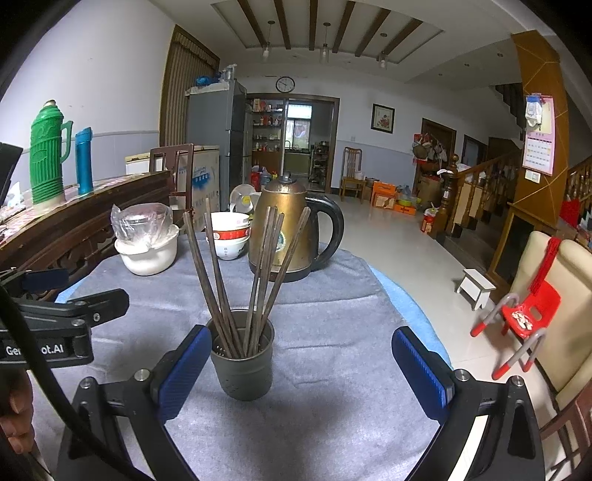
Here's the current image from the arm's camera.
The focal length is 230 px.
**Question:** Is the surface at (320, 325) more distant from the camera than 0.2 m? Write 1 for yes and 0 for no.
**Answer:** 1

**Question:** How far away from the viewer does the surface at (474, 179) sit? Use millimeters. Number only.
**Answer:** 2255

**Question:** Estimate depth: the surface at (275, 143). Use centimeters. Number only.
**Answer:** 420.1

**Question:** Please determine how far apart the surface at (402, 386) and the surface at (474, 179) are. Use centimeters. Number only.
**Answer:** 323.4

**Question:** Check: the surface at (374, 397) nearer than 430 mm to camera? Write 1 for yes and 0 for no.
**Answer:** 1

